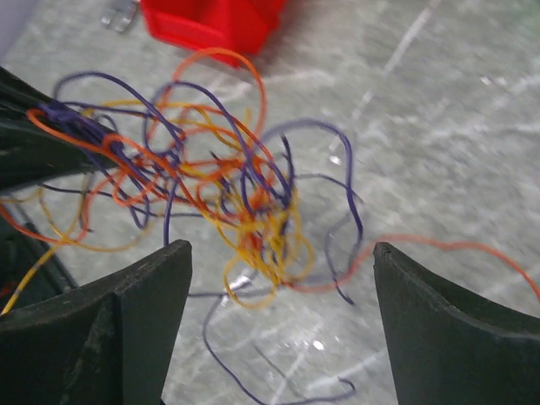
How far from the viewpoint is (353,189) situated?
0.29 metres

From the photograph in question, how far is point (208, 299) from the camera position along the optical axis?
33.1 cm

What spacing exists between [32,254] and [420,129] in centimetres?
42.9

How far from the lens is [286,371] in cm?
28.7

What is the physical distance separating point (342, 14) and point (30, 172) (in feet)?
0.88

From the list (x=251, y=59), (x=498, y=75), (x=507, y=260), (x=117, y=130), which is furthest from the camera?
(x=117, y=130)

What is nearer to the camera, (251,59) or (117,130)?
(251,59)

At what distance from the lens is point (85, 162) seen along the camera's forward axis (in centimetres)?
18.8

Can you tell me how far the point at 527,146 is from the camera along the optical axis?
239 millimetres

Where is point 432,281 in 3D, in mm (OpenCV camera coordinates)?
(43, 21, 97)

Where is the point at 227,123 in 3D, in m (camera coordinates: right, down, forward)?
(-0.039, -0.073, 0.354)

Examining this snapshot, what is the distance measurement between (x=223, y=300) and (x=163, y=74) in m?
0.25

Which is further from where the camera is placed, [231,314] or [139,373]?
[231,314]

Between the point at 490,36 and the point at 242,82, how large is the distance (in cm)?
21.0

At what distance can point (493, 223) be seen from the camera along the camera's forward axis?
0.786 feet

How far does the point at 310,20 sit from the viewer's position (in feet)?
1.10

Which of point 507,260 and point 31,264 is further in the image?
point 31,264

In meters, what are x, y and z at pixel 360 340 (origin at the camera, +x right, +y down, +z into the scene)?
(0.065, 0.099, 0.266)

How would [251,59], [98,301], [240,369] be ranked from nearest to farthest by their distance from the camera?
[98,301]
[240,369]
[251,59]

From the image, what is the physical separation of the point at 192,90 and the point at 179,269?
0.952 feet

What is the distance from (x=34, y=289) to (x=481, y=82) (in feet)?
1.56

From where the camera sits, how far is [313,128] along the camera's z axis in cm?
31.4

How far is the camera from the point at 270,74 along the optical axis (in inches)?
13.58
